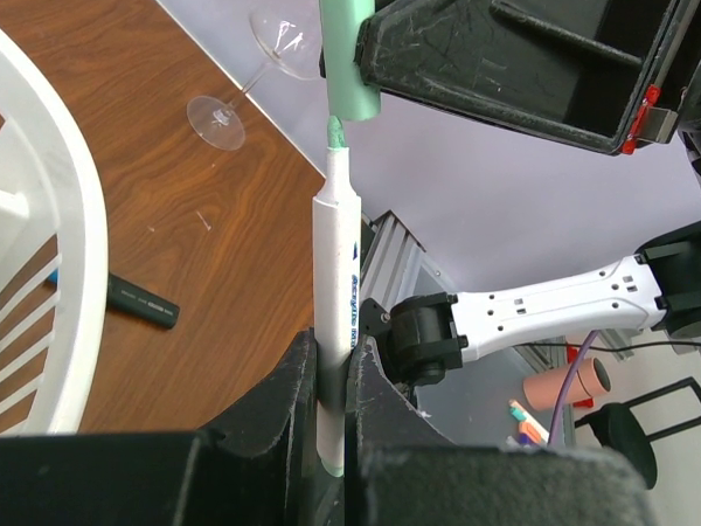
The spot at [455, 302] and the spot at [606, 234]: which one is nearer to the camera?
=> spot at [455, 302]
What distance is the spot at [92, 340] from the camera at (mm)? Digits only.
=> 215
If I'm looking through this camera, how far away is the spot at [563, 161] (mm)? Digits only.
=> 634
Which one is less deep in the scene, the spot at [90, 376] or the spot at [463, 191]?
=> spot at [90, 376]
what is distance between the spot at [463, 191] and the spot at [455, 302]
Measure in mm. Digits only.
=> 292
